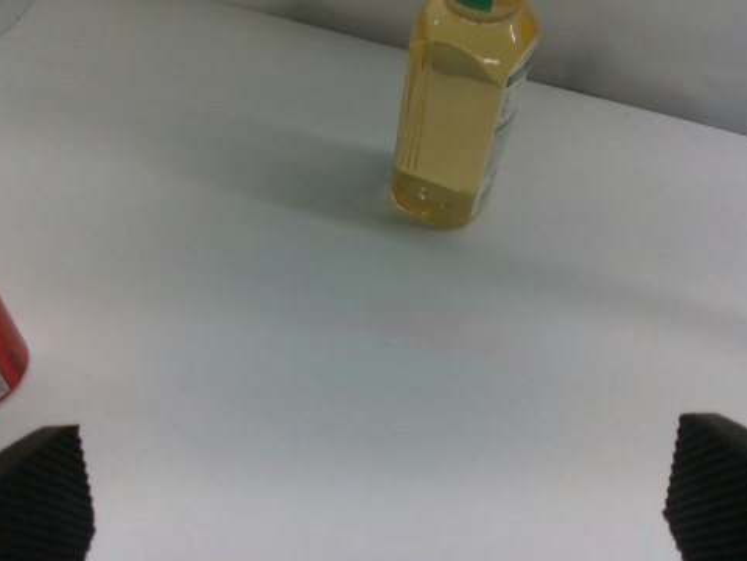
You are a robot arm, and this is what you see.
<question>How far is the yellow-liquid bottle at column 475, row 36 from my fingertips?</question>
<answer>Around 28.1 centimetres</answer>
